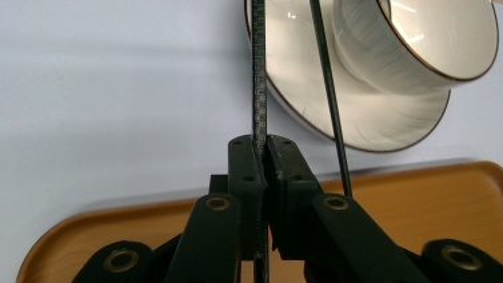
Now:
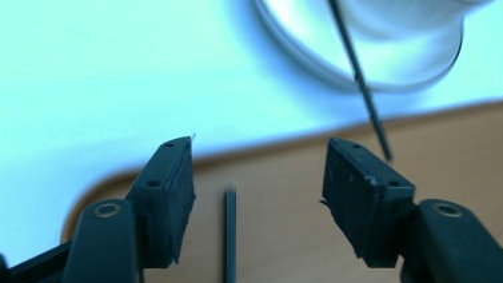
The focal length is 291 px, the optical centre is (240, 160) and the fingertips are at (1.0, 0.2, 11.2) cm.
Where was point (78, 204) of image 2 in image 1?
[34, 251]
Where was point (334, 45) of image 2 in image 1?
[319, 92]
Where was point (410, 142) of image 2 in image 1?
[377, 197]
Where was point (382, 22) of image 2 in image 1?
[366, 74]
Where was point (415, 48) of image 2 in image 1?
[401, 105]
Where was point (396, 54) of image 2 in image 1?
[382, 106]
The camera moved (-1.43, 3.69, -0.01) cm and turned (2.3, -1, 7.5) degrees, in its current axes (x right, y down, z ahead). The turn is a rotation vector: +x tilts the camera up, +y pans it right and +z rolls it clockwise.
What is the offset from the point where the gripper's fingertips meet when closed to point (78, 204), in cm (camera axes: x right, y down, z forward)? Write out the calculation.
Same point in image 1: (34, 251)
Lens distortion: small
Corrected for the turn = (34, 251) rotated by (-2.3, 1, -7.5) degrees = (53, 289)
Parallax in y = 289 - 204 = 85 px
Pixels from centre = 289 - 160 = 129 px
Depth = (focal length * move down - pixels from centre * move ahead) / parallax = (291 * 3.69 - 129 * (-0.01)) / 85 = (1073.79 - (-1.29)) / 85 = 1075.08 / 85 = 12.6 cm
Right of the camera = (x - centre x) * depth / focal length = (78 - 240) * 12.6 / 291 = -7.0 cm
Down from the camera = (y - centre y) * depth / focal length = (204 - 160) * 12.6 / 291 = 1.9 cm
Offset = (right, down, depth) - fingertips = (-7.0, 1.9, 12.6) - (1.0, 0.2, 11.2) = (-8.0, 1.7, 1.4) cm
Between the fingers? no
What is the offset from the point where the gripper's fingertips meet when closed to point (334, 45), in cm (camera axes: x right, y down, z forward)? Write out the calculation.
Same point in image 1: (319, 92)
Lens distortion: small
Corrected for the turn = (319, 92) rotated by (-2.3, 1, -7.5) degrees = (315, 94)
Parallax in y = 94 - 45 = 49 px
Pixels from centre = 94 - 160 = -66 px
Depth = (focal length * move down - pixels from centre * move ahead) / parallax = (291 * 3.69 - (-66) * (-0.01)) / 49 = (1073.79 - 0.66) / 49 = 1073.13 / 49 = 21.9 cm
Right of the camera = (x - centre x) * depth / focal length = (334 - 240) * 21.9 / 291 = 7.1 cm
Down from the camera = (y - centre y) * depth / focal length = (45 - 160) * 21.9 / 291 = -8.7 cm
Offset = (right, down, depth) - fingertips = (7.1, -8.7, 21.9) - (1.0, 0.2, 11.2) = (6.1, -8.9, 10.7) cm
Between the fingers? no
